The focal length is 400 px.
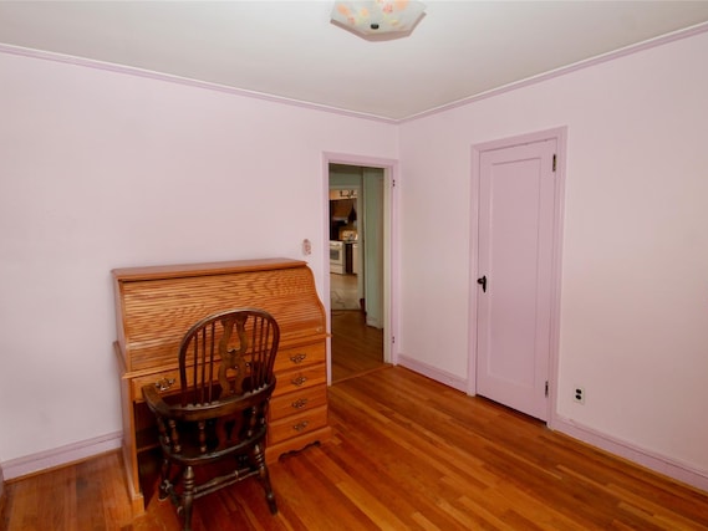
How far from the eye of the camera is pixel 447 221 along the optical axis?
133 inches

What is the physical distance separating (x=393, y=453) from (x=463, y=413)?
0.77 m

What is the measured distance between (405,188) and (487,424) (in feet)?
6.96

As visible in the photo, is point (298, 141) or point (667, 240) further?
point (298, 141)

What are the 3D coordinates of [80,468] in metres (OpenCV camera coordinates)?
(-1.62, 1.20, 2.38)

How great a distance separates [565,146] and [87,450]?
3542 millimetres

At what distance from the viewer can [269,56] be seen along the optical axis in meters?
2.30

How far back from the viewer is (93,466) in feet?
7.84

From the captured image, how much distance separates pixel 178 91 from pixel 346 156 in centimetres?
138

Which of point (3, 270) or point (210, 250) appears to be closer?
point (3, 270)

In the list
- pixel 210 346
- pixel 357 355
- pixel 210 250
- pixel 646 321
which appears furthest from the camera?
pixel 357 355

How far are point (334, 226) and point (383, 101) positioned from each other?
6.06 metres

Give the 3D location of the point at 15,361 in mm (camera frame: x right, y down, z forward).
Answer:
(-1874, 531, 2220)

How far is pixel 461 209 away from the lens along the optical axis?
3249 millimetres

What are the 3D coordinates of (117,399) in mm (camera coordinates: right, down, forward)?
(-1497, 851, 2537)

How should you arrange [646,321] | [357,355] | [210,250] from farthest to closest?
[357,355]
[210,250]
[646,321]

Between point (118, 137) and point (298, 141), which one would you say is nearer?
point (118, 137)

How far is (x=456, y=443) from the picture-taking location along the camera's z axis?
8.47ft

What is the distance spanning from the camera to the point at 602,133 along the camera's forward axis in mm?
2377

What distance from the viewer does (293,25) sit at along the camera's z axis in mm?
1935

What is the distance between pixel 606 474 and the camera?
7.38ft

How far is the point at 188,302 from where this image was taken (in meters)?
2.17

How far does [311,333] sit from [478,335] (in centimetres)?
147
